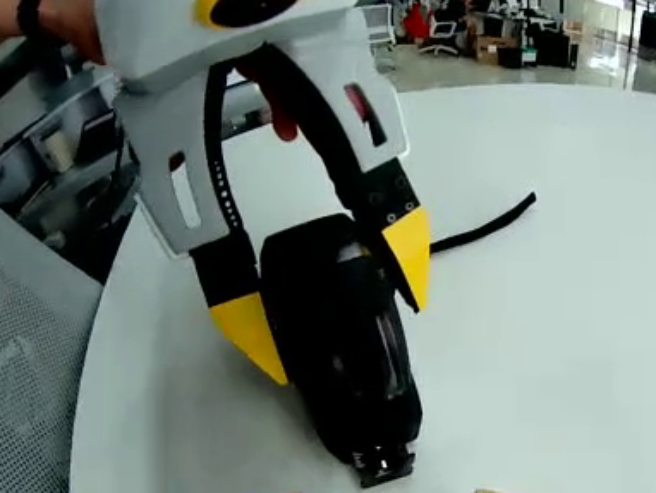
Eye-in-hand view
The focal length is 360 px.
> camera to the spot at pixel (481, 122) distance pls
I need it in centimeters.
41.2 centimeters.
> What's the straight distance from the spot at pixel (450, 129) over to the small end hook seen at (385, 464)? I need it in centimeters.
38.2 centimeters.
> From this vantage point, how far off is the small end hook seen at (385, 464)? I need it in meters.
0.126 meters.
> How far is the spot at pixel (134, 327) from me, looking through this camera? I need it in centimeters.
25.6 centimeters.
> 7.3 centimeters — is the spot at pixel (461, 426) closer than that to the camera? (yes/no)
No.
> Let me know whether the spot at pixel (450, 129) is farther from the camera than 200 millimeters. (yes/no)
Yes.
